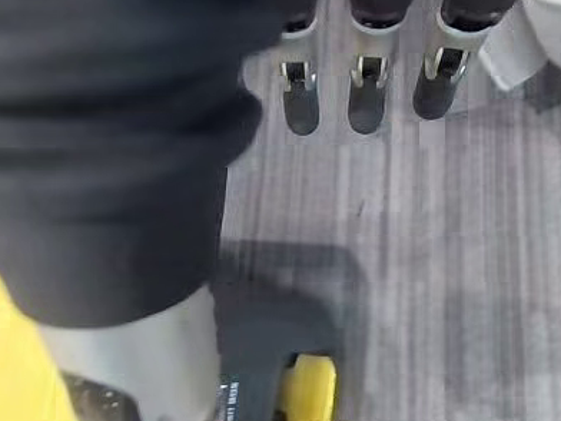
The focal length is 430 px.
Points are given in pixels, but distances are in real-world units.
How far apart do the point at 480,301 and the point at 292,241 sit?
36.0 centimetres

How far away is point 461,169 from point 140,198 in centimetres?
68.5

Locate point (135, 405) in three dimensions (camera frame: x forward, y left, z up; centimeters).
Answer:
(6.2, 2.1, -2.8)

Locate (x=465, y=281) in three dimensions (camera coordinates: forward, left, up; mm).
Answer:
(610, -269, -104)

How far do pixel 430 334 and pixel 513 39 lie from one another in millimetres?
414

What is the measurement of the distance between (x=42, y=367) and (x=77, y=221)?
43.6cm

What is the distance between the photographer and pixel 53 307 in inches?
2.14

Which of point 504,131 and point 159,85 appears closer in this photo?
point 159,85

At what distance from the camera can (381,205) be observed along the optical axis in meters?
0.731

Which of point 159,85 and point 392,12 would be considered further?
point 392,12

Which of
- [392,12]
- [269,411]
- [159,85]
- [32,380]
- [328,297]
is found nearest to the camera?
[159,85]

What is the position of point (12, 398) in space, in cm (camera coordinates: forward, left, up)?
(42.3, 25.1, -17.8)

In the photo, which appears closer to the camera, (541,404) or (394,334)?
(541,404)

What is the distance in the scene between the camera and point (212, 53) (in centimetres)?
5.0

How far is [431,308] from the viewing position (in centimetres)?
62.9

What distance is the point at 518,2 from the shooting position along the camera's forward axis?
343mm

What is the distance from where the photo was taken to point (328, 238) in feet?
2.557

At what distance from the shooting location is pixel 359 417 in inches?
25.48

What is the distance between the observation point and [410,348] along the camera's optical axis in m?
0.631

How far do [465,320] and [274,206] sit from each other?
1.426ft

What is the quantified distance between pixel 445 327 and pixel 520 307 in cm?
10.6

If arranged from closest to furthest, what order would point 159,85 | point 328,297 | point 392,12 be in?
point 159,85 → point 392,12 → point 328,297

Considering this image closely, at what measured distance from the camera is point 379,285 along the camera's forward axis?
0.690 metres
